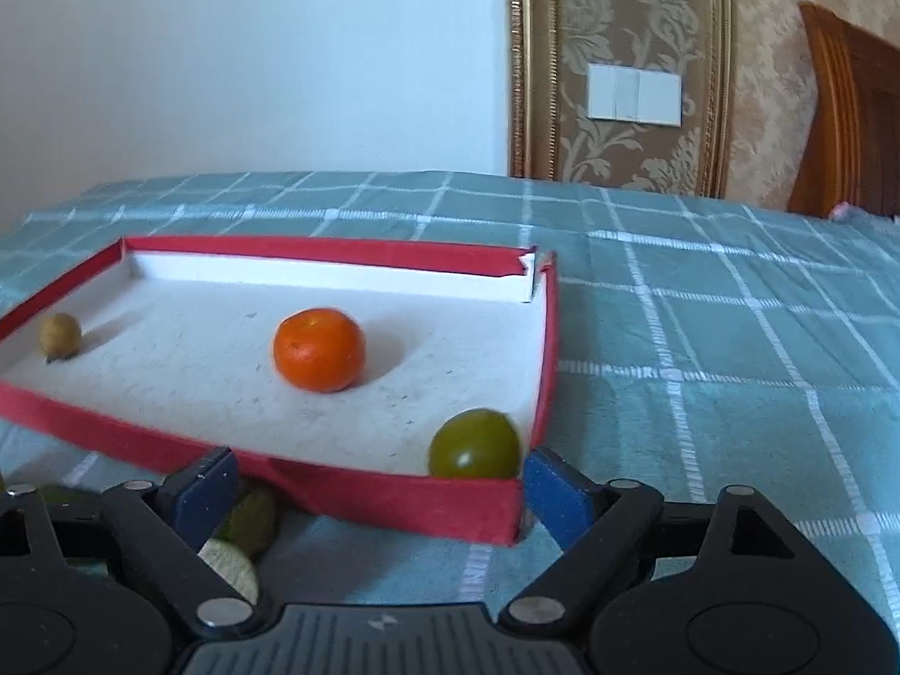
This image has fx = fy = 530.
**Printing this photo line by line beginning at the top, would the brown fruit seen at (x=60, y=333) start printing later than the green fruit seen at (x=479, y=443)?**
no

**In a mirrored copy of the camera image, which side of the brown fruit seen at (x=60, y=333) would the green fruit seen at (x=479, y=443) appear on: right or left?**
left

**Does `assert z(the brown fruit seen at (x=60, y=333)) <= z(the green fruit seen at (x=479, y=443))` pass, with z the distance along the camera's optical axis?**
no

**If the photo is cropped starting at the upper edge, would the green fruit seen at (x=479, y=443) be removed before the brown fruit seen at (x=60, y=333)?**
no

